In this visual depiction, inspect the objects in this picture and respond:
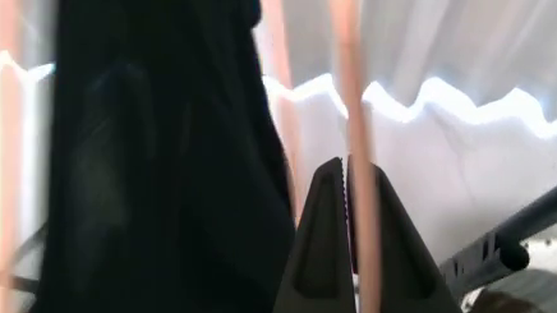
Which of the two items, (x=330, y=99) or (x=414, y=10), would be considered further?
(x=330, y=99)

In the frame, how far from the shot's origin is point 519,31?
0.857 m

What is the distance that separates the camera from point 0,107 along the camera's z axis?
126.9 cm

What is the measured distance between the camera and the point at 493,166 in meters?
1.082

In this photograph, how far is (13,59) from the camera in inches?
48.30

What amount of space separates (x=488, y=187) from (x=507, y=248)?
84.1 centimetres

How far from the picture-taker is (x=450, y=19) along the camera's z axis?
2.838 ft

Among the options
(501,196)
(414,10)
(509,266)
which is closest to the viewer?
(509,266)

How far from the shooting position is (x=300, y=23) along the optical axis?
0.946 m

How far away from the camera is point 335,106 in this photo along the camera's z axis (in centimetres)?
119.0

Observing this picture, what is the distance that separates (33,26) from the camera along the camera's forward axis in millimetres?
1095

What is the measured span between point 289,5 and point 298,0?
2.4 centimetres

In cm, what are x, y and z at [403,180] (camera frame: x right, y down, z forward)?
(33.9, 6.6, 109.1)

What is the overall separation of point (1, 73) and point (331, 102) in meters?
0.970

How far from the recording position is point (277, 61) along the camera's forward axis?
107.9 centimetres

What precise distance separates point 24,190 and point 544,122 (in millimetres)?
1455

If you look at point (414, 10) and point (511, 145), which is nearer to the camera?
point (414, 10)

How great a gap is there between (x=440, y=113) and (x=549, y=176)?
34.3 cm

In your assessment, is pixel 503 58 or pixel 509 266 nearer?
pixel 509 266

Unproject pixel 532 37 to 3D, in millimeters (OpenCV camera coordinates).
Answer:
(554, -260, 868)

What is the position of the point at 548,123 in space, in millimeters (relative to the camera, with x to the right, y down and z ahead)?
(764, -95, 1107)

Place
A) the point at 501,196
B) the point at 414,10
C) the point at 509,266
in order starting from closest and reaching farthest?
the point at 509,266, the point at 414,10, the point at 501,196

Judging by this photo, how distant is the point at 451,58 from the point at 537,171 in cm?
41.3
